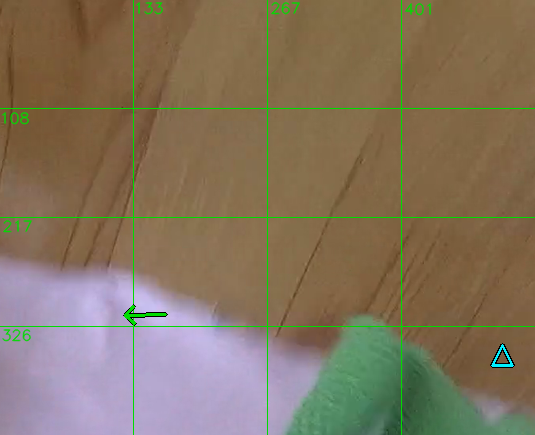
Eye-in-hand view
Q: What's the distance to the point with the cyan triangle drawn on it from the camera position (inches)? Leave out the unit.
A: 11.2
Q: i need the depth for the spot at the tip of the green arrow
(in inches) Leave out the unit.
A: 9.7
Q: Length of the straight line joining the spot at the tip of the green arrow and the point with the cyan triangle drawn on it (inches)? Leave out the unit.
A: 7.4
